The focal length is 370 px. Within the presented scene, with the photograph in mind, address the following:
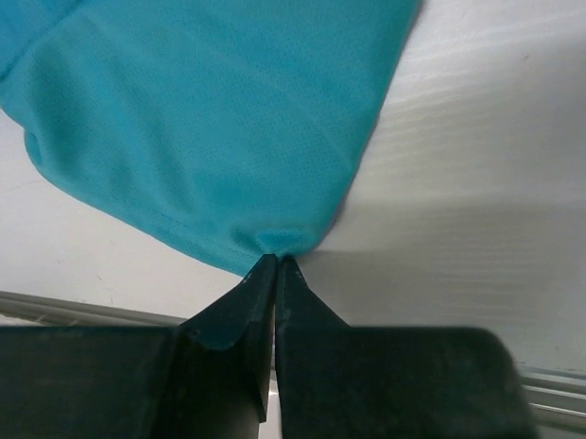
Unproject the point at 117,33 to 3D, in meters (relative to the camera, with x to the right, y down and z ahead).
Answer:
(-0.059, -0.063, 0.125)

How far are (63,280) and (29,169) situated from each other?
95mm

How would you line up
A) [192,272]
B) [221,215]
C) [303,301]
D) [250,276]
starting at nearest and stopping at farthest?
1. [303,301]
2. [250,276]
3. [221,215]
4. [192,272]

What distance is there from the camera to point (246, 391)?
71 mm

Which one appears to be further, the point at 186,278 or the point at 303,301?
the point at 186,278

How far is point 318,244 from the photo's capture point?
13.8 centimetres

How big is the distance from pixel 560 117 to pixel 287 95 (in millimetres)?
70

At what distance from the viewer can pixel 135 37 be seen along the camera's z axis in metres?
0.123

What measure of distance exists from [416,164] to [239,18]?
0.215 feet

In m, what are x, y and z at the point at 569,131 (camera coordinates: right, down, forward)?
(0.067, -0.021, 0.089)

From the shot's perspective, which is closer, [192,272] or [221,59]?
[221,59]

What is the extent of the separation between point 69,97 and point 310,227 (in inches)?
4.21

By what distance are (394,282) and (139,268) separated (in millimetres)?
144

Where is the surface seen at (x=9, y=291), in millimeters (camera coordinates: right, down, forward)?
(-253, 64, 326)

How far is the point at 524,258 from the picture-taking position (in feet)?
0.357

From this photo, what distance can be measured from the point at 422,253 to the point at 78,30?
14.2 cm

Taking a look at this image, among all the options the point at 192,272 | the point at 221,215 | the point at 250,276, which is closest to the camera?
the point at 250,276

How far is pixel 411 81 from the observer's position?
9.9 centimetres

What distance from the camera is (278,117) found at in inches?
4.52

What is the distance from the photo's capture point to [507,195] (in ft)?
0.336

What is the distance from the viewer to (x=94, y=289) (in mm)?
247

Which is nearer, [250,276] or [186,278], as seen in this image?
[250,276]

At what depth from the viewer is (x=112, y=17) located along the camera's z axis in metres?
0.122
